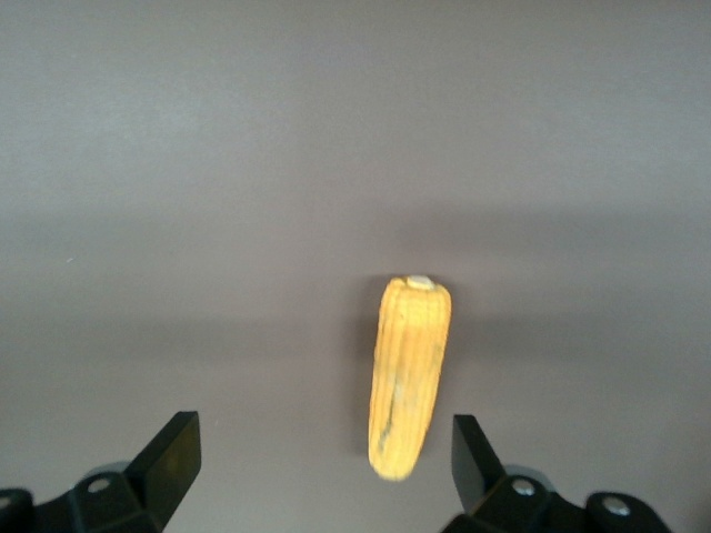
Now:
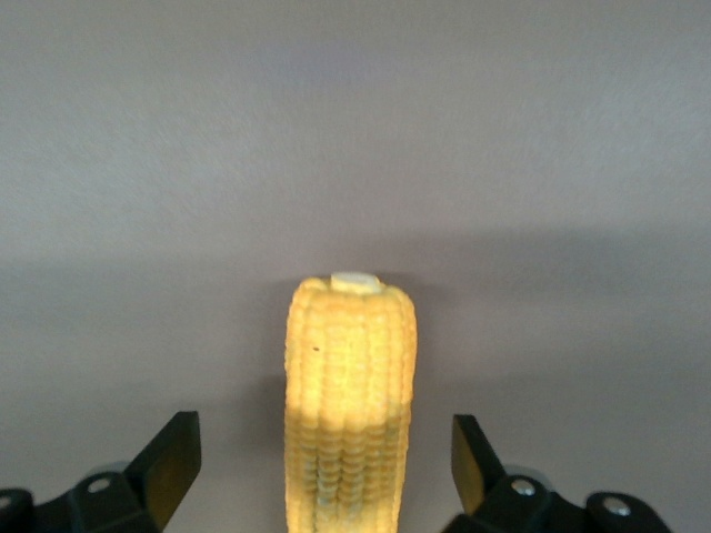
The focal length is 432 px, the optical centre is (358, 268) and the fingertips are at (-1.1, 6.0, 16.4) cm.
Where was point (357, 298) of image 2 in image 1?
[422, 292]
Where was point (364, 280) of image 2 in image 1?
[425, 281]
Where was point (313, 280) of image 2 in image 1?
[398, 279]
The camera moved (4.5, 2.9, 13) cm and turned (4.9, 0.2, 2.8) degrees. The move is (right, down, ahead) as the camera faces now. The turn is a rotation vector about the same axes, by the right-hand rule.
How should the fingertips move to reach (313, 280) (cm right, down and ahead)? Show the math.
Same point in image 1: (398, 279)
Lens distortion: small
Without the rotation = (398, 279) rotated by (-4.9, -0.2, -2.8) degrees = (398, 314)
Disparity in x = 398 - 313 = 85 px
Pixels from centre = 398 - 358 = 40 px
Depth = (focal length · move right - pixels from centre · move ahead) / disparity = (432 · 4.5 - 40 · 13) / 85 = (1944 - 520) / 85 = 1424 / 85 = 16.8 cm
Right of the camera = (x - centre x) · depth / focal length = (313 - 358) · 16.8 / 432 = -1.8 cm
Down from the camera = (y - centre y) · depth / focal length = (280 - 268) · 16.8 / 432 = 0.5 cm
Offset = (right, down, depth) - fingertips = (-1.8, 0.5, 16.8) - (-1.1, 6.0, 16.4) = (-0.7, -5.5, 0.4) cm
Is that point where the fingertips would close? no
